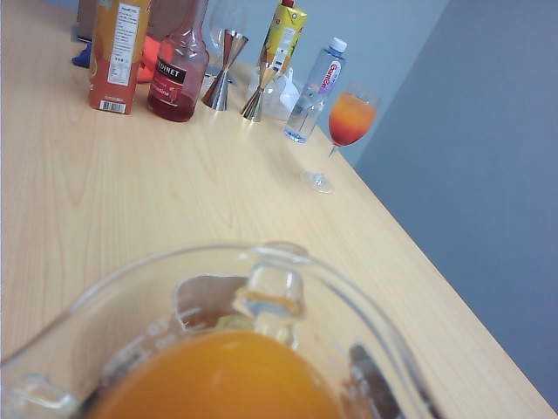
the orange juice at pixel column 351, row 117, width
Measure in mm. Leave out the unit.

73

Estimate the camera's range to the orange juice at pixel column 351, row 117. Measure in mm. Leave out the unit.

709

